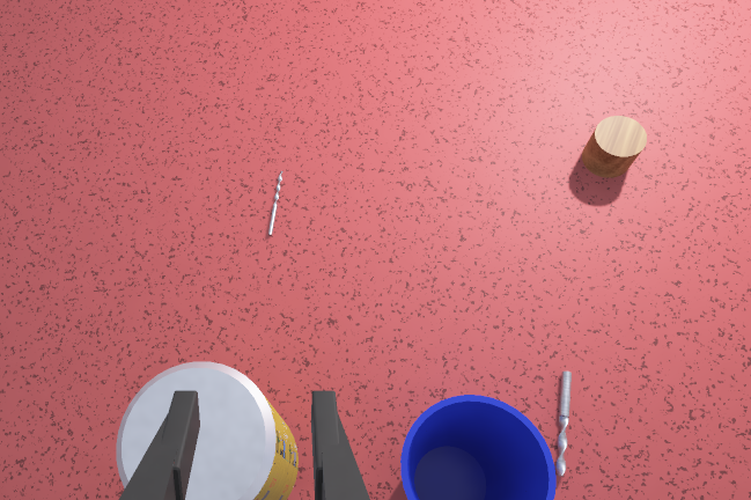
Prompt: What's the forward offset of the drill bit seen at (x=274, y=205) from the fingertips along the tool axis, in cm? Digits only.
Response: 27.1

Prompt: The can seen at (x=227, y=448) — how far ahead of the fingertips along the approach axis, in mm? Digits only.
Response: 68

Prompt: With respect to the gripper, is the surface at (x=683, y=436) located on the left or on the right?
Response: right

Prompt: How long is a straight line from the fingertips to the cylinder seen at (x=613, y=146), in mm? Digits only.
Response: 335

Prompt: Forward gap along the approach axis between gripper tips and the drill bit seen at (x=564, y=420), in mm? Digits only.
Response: 144

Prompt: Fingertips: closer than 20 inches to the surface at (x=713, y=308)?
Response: Yep.

